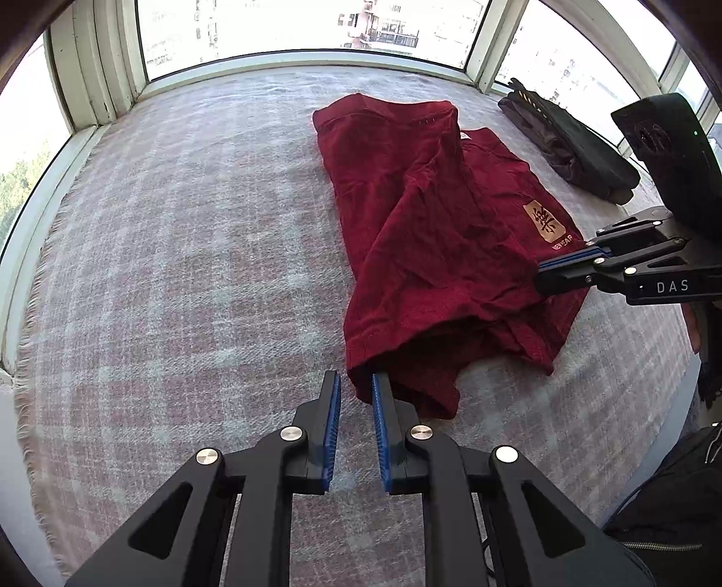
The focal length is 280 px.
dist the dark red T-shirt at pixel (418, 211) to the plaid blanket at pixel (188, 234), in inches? 6.3 inches
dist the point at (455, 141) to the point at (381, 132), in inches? 2.5 inches
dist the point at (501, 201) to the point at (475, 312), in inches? 5.7 inches
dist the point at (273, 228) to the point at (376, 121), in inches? 5.1 inches
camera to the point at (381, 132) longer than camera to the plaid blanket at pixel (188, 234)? yes
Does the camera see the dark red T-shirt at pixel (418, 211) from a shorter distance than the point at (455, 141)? yes
